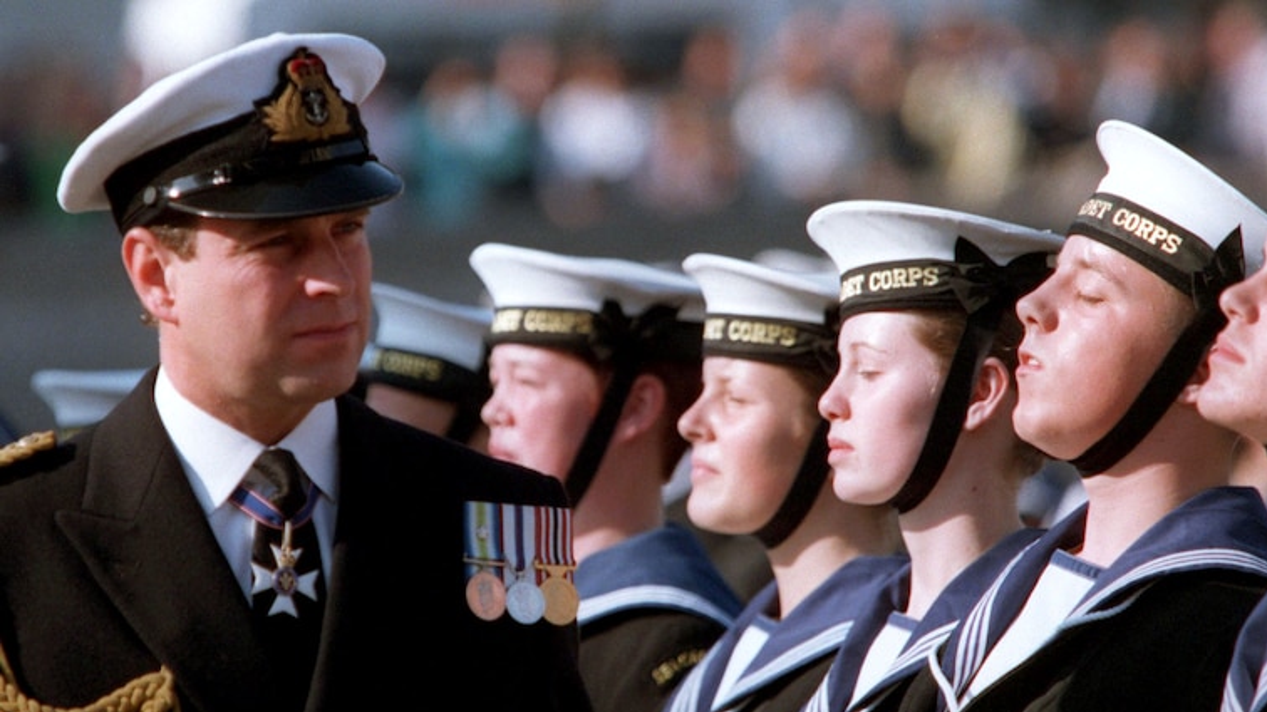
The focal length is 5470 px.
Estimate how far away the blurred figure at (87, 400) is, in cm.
1728.1
